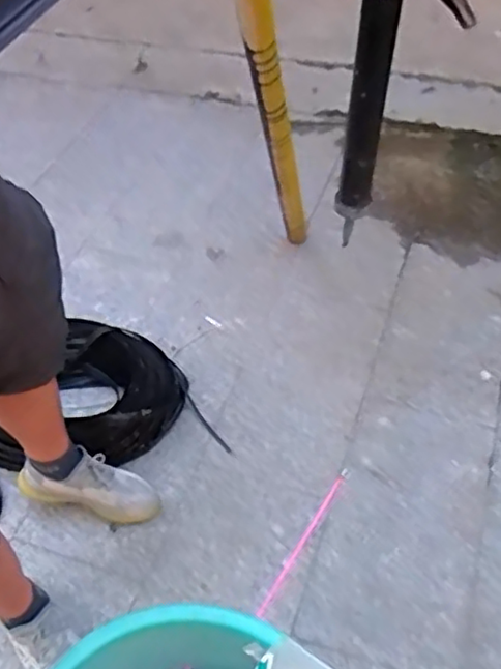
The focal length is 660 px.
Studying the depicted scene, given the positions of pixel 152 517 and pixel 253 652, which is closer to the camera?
pixel 253 652

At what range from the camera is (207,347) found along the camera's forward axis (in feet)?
5.208

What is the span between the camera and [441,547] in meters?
1.236

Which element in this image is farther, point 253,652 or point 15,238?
point 15,238

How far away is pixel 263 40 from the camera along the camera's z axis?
3.840 feet

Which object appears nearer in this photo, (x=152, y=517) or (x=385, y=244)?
(x=152, y=517)

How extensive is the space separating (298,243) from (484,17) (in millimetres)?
1231

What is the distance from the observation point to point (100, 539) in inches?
48.88

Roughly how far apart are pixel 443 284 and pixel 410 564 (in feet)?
2.494

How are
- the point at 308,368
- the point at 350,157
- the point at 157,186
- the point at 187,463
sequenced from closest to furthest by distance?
the point at 350,157 < the point at 187,463 < the point at 308,368 < the point at 157,186

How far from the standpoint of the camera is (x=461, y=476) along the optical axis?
133.8cm

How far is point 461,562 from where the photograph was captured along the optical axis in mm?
1213

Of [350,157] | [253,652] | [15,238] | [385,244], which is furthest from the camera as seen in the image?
[385,244]

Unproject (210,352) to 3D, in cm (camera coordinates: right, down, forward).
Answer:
(-9.9, 5.2, 157.6)

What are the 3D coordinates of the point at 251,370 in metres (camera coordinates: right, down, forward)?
(-0.003, 0.091, 1.539)

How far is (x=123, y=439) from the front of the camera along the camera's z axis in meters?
1.322

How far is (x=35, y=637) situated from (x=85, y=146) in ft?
5.623

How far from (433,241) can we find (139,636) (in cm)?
139.4

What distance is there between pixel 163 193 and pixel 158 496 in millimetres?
1012

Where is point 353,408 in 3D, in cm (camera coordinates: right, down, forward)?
(22.3, 17.1, 146.3)

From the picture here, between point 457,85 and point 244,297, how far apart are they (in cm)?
101.0

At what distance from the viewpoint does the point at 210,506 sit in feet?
4.276

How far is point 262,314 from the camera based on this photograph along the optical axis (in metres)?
1.663
